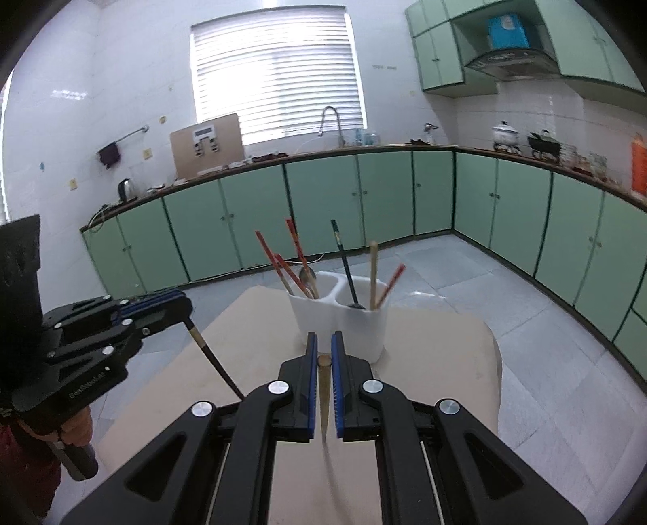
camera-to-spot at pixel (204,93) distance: 1.5 m
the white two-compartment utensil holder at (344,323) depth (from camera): 0.4 m
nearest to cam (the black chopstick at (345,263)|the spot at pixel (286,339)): the black chopstick at (345,263)
